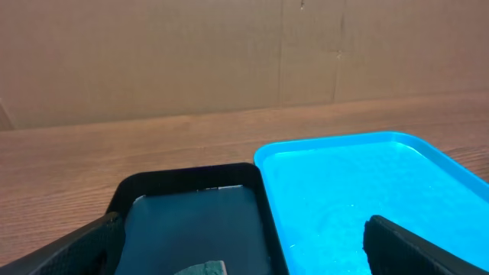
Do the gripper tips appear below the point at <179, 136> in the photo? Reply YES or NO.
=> YES
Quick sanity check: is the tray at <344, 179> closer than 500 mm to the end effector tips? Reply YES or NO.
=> YES
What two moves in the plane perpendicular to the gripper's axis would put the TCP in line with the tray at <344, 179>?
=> right by 149 mm, then down by 148 mm
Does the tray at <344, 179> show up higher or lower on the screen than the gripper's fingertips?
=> higher
